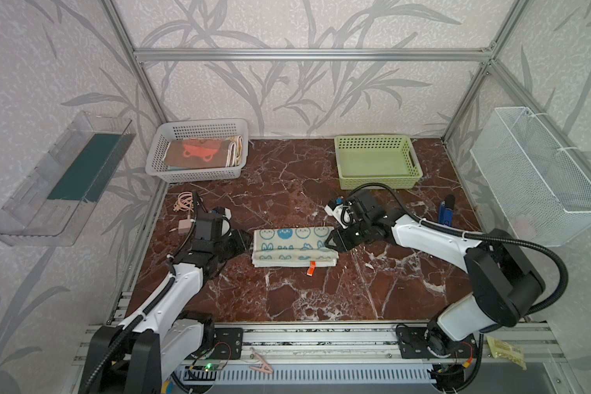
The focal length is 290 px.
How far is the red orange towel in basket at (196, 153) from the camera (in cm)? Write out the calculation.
Actual span ≈ 24.6 cm
Opposite edges: (164, 153), (227, 153)
Span in pixels = 227 - 164 = 63 px
Depth = focal length * actual span / span in pixels = 290 * 24.6 / 63 = 113.2 cm
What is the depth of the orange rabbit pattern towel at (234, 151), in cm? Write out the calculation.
Actual span ≈ 12.3 cm
Opposite edges: (233, 166), (236, 136)
Span in pixels = sqrt((236 - 233)^2 + (166 - 136)^2) = 30 px
Depth = focal length * actual span / span in pixels = 290 * 12.3 / 30 = 118.9 cm
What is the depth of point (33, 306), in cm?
62.9
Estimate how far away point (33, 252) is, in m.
0.632
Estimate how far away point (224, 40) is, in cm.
95.6
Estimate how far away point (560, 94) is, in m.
0.751
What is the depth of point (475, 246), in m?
0.479
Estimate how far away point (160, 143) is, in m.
1.126
